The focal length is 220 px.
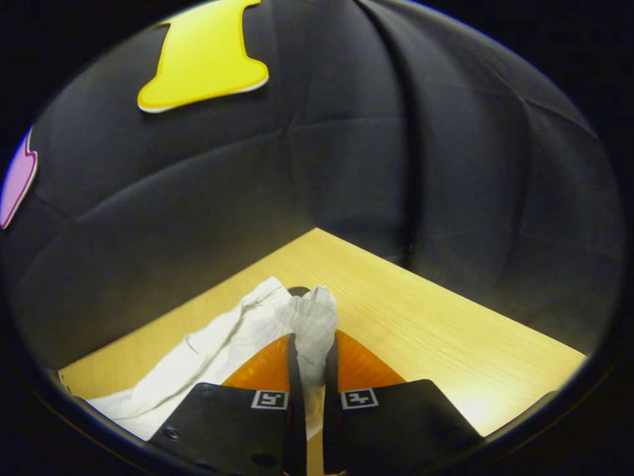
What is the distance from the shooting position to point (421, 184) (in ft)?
1.67

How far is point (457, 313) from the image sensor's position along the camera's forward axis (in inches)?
8.81

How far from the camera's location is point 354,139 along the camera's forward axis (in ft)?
1.21

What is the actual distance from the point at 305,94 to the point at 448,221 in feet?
1.60

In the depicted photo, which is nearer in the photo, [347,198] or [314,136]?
[314,136]

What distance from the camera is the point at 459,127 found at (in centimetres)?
35.8

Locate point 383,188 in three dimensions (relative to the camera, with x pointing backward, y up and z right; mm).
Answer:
(-485, 138, 163)

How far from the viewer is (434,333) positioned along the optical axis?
0.21 meters

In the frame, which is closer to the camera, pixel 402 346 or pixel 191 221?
pixel 402 346

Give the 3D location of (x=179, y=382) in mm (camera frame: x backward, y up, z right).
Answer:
(-145, -185, -152)

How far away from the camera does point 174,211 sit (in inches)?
9.50

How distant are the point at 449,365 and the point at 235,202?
0.38 m

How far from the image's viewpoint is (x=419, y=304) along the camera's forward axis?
0.24 meters

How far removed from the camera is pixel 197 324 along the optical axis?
26.0 centimetres

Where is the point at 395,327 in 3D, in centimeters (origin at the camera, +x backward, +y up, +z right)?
(-22.3, -12.2, 9.7)

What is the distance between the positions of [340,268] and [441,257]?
41.0cm

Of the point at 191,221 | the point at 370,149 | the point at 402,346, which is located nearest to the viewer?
the point at 402,346

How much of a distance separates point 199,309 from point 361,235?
40.4 centimetres

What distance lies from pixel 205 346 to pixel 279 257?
0.699 ft

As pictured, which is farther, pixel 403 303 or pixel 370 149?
pixel 370 149

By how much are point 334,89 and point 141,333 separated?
1.957 ft

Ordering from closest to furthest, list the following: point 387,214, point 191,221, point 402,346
point 402,346 → point 191,221 → point 387,214

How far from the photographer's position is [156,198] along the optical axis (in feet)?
0.70
